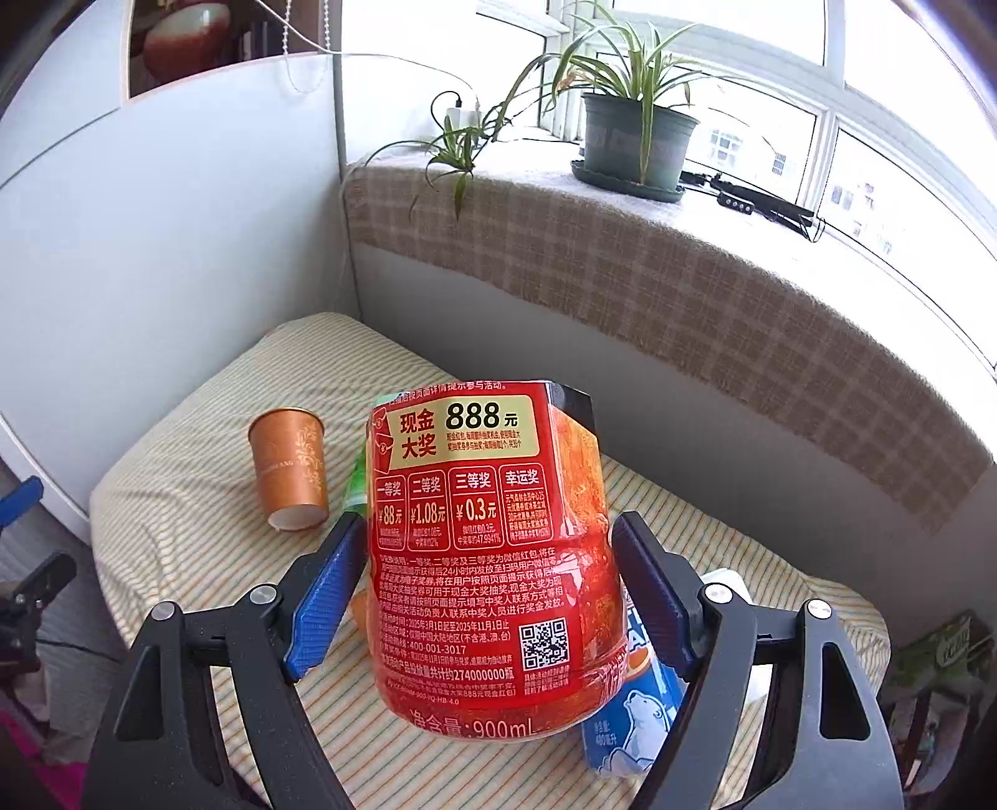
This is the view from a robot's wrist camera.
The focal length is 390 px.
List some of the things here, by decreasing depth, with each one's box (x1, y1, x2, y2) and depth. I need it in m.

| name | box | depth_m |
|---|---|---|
| white charger | [446, 105, 481, 130] | 0.506 |
| orange paper cup | [249, 407, 329, 531] | 0.265 |

